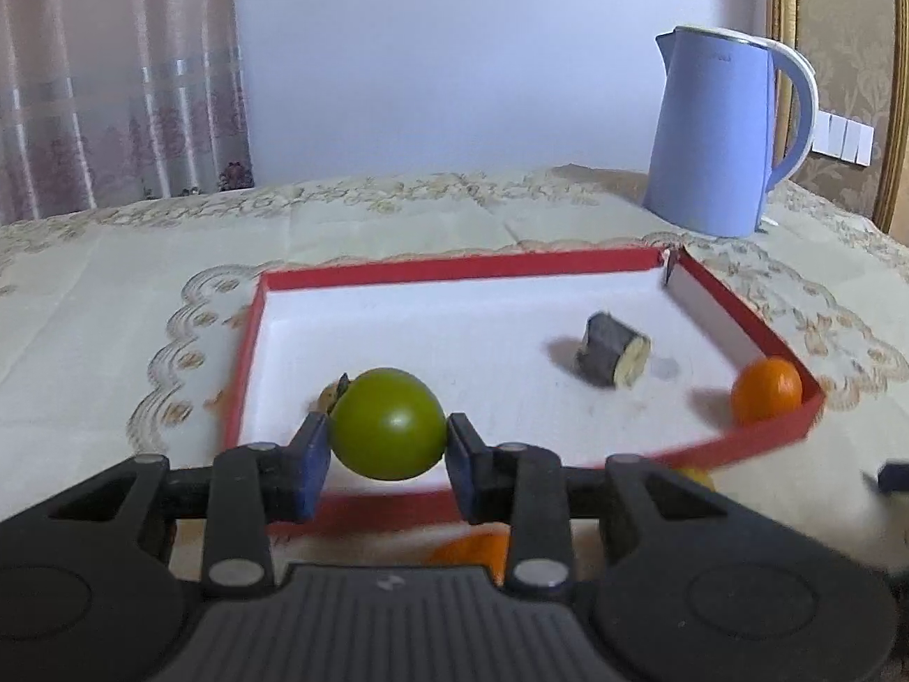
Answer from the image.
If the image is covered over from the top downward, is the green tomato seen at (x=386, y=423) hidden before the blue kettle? no
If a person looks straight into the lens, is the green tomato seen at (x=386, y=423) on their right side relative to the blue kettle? yes
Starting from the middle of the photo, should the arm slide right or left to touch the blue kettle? right
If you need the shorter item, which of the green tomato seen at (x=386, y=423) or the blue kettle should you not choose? the blue kettle
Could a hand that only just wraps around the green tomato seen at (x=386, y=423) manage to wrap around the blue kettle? no
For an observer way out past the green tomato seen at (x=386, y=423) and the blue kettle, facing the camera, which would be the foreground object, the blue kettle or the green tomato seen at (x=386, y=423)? the blue kettle
